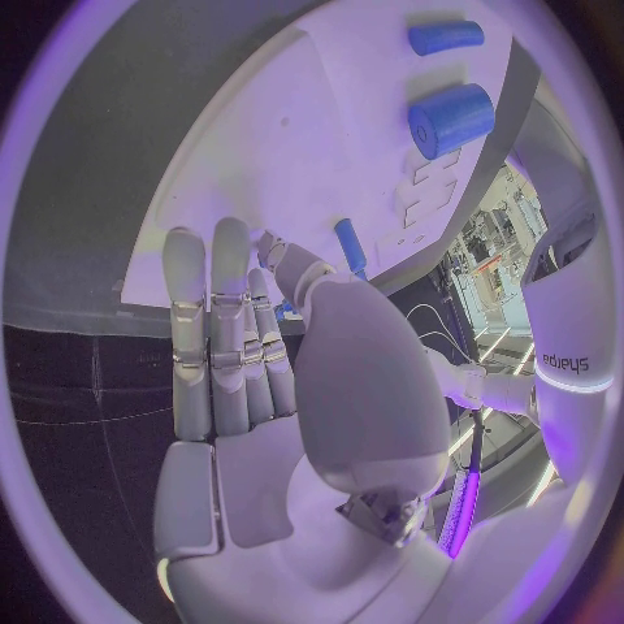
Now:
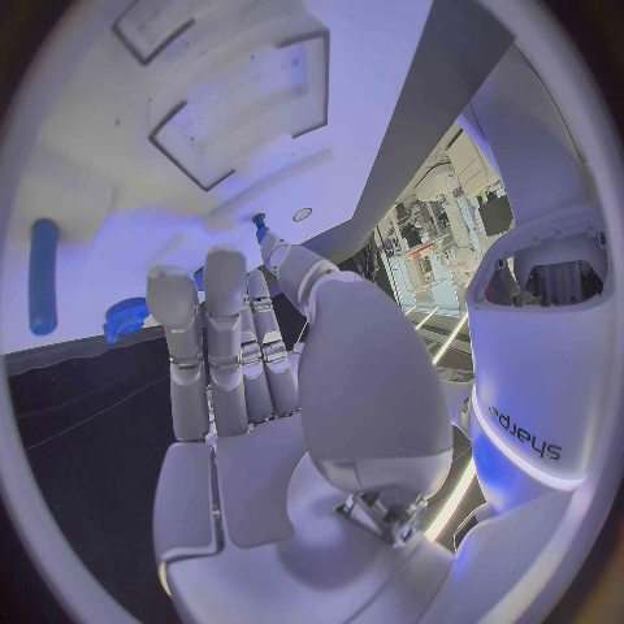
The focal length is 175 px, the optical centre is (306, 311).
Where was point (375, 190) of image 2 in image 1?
[454, 219]
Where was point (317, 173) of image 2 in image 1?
[431, 216]
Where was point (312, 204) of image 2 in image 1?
[423, 232]
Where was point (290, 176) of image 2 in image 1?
[421, 218]
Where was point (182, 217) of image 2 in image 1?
[372, 236]
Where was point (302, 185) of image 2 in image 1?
[423, 222]
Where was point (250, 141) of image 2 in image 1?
[424, 209]
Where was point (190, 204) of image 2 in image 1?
[380, 230]
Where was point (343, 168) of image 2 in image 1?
[442, 211]
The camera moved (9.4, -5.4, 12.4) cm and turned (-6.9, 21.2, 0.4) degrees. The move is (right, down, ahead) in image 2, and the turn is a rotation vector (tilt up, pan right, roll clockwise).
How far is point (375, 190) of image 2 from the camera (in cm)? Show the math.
In image 1: (454, 219)
Lens distortion: too large to triangulate
Depth by eye ≈ 20.9 cm
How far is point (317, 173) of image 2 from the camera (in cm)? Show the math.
In image 1: (431, 216)
Lens distortion: too large to triangulate
Depth by eye ≈ 13.0 cm
